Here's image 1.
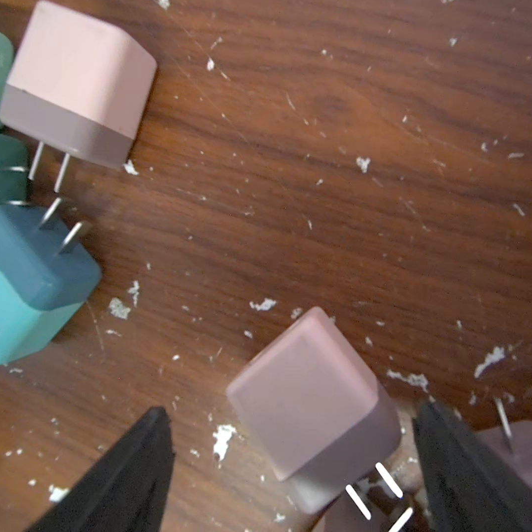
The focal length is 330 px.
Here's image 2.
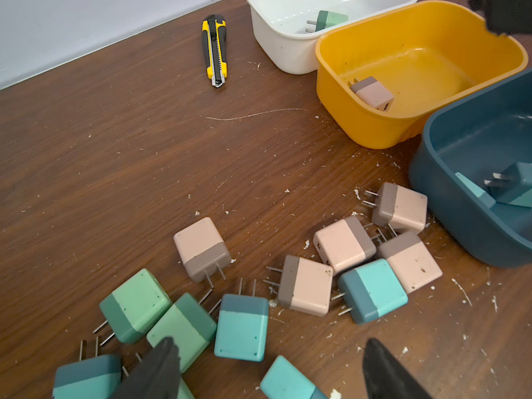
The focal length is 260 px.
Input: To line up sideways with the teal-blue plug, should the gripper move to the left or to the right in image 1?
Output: left
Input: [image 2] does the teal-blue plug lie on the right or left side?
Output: right
